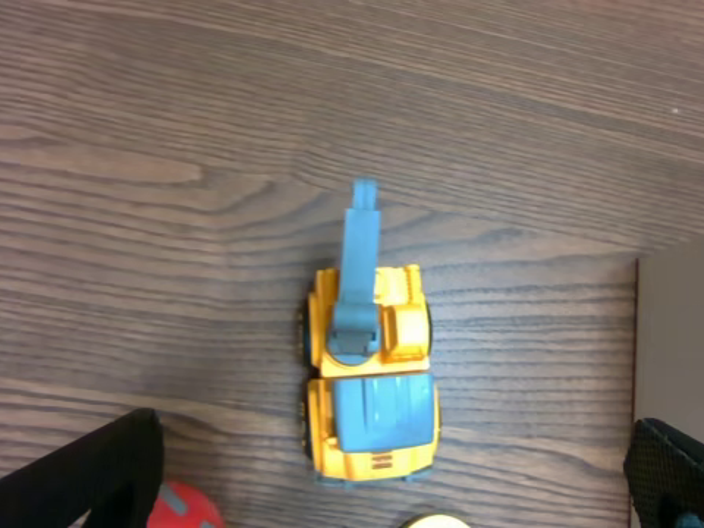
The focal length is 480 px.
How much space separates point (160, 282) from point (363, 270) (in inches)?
4.92

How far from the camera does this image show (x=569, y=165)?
0.970 ft

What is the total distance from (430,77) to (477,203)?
88 mm

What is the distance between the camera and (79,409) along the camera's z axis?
23.7 cm

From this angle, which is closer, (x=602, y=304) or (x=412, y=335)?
(x=412, y=335)

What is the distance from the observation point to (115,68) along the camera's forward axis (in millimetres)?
281

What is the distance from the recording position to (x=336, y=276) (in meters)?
0.212

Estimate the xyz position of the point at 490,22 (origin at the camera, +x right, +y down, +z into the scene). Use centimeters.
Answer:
(9.5, -16.5, 31.6)

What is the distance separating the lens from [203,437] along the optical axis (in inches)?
9.40

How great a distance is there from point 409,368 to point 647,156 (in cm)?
23.4

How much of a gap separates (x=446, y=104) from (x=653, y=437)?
25.3 cm

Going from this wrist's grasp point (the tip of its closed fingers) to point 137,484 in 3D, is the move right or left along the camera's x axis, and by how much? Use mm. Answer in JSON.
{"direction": "left", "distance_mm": 48}

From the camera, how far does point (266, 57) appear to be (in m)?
0.292

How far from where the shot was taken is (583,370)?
10.39 inches

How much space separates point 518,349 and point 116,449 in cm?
22.5

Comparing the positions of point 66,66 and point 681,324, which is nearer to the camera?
point 681,324

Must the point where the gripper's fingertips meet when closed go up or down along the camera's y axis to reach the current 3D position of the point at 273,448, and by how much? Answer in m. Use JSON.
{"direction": "down", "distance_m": 0.057}

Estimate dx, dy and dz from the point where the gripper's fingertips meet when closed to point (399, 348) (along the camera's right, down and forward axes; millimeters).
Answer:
(11, 1, 100)

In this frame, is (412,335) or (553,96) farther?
(553,96)

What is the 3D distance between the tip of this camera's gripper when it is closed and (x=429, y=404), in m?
0.095

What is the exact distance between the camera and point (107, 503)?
85 mm

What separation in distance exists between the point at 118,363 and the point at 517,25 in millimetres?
320

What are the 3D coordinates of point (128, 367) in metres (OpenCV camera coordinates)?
(-0.109, 0.051, 0.244)

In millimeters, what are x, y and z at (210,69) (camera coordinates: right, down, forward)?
(-82, -114, 287)

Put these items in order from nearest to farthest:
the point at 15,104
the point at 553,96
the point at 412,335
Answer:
the point at 412,335 < the point at 15,104 < the point at 553,96

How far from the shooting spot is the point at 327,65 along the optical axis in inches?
11.62

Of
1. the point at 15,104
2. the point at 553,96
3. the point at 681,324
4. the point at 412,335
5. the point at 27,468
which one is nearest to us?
the point at 27,468
